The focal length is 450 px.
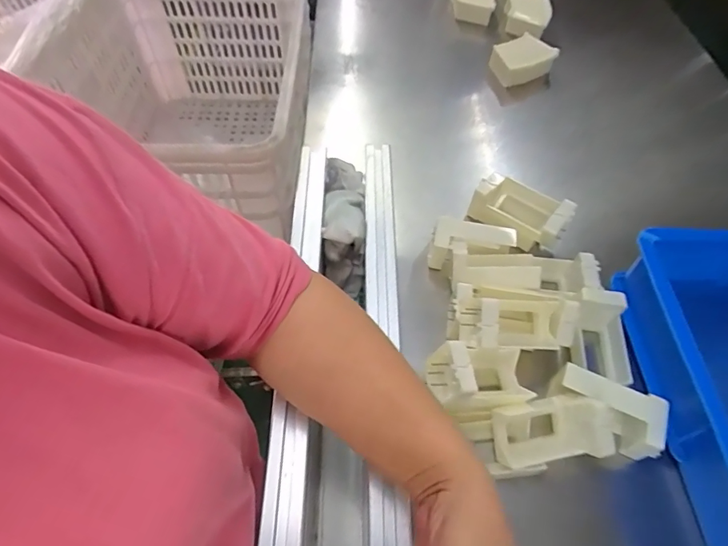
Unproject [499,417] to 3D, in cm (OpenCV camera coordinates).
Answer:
(13.1, 14.0, 43.3)

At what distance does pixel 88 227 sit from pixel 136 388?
0.230ft

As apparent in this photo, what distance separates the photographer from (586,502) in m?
0.47

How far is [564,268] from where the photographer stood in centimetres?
55.3

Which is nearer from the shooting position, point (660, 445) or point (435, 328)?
point (660, 445)

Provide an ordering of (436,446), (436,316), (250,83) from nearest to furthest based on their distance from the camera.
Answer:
(436,446) < (436,316) < (250,83)

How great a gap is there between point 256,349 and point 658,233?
451mm

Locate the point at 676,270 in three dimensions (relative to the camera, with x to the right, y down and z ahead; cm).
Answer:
(37.3, -0.3, 53.4)

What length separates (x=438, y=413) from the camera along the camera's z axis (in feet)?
0.87

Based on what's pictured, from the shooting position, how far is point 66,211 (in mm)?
176

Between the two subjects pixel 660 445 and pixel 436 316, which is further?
pixel 436 316

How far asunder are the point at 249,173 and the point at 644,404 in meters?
0.49

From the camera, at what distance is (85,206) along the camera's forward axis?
0.603 ft

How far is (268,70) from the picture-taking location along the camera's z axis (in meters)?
0.98

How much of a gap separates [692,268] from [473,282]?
26.3 centimetres

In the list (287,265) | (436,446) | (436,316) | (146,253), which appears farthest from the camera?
(436,316)

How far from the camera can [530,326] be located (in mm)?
516

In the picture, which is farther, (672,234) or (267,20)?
(267,20)

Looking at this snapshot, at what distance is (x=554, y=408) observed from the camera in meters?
0.44

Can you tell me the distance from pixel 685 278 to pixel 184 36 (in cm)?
98.2

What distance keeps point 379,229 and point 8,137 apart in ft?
1.05

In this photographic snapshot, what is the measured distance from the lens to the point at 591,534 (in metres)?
0.46

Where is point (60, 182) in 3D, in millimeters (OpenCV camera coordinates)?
(-120, -36, 177)
